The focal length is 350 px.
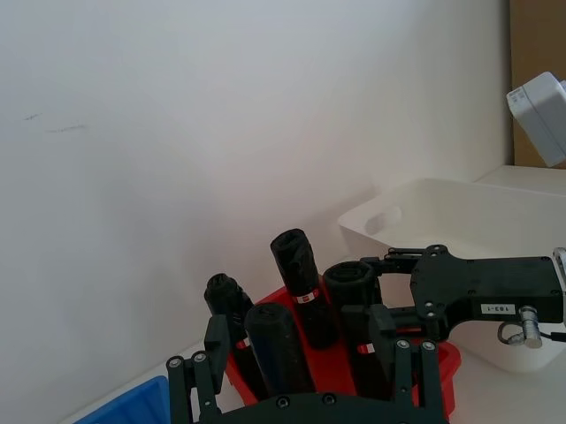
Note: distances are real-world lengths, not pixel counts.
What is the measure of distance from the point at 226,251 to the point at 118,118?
0.782 feet

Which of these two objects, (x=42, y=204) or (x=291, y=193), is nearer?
(x=42, y=204)

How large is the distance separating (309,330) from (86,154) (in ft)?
1.153

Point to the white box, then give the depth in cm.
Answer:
(460, 199), 53.8 cm

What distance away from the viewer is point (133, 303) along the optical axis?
48.2 centimetres

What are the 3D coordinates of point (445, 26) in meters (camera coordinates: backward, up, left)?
(-0.664, 0.349, -0.309)

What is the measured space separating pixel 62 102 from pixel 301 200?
357 millimetres

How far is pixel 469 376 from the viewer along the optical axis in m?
0.362

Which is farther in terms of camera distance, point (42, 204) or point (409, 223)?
point (409, 223)

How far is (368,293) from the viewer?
0.300 m

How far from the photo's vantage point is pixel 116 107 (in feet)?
1.415

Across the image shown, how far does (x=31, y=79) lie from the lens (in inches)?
15.21

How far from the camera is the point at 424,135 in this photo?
0.693 meters

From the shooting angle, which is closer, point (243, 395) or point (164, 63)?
point (243, 395)

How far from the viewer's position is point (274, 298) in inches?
18.54

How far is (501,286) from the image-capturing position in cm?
22.4

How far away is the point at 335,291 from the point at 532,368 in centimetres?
21.6

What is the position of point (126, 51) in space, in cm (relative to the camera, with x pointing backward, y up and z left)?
(-42.6, 19.2, 19.5)
